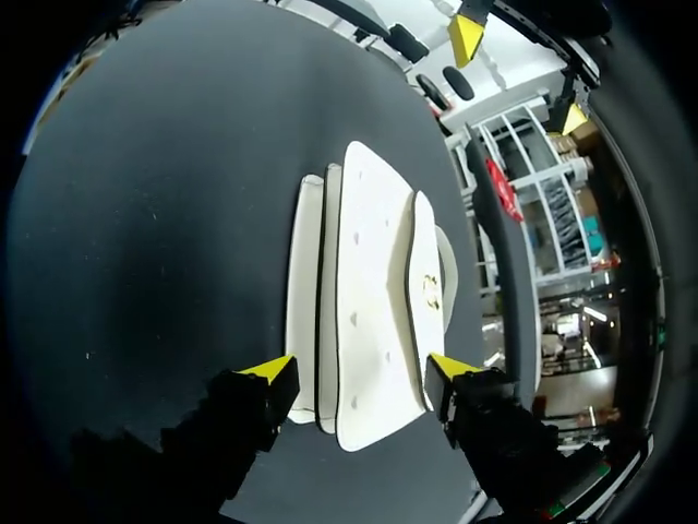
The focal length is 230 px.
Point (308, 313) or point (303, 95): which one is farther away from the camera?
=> Point (303, 95)
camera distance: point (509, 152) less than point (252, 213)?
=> No
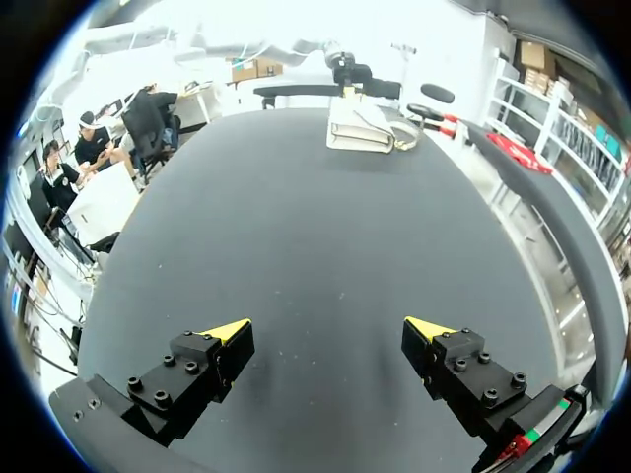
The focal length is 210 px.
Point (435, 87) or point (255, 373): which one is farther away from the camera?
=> Point (435, 87)
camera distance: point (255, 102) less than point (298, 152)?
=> No
